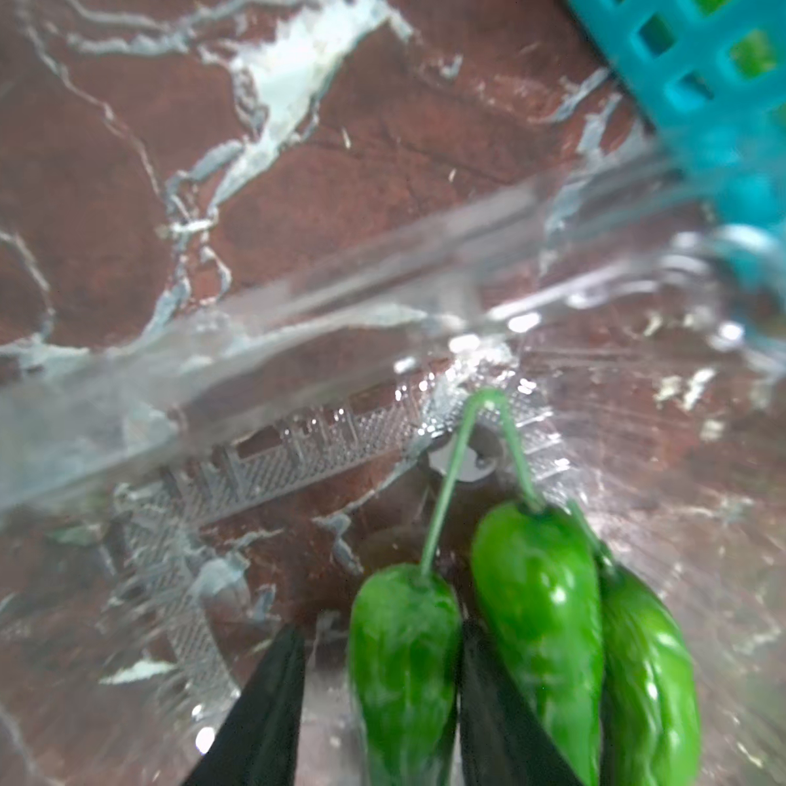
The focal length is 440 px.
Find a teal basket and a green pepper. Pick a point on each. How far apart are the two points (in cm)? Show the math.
Teal basket: at (761, 77), depth ~ 7.7 cm
Green pepper: at (652, 751), depth ~ 8.3 cm
Gap in the image plane ~ 11.6 cm
Depth gap = 8.3 - 7.7 = 0.6 cm
Straight-line distance = sqrt(gap in the image plane**2 + depth gap**2) = sqrt(11.6**2 + 0.6**2) = 11.6 cm
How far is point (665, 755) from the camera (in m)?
0.08
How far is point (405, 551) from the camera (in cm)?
10.1
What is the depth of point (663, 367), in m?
0.10
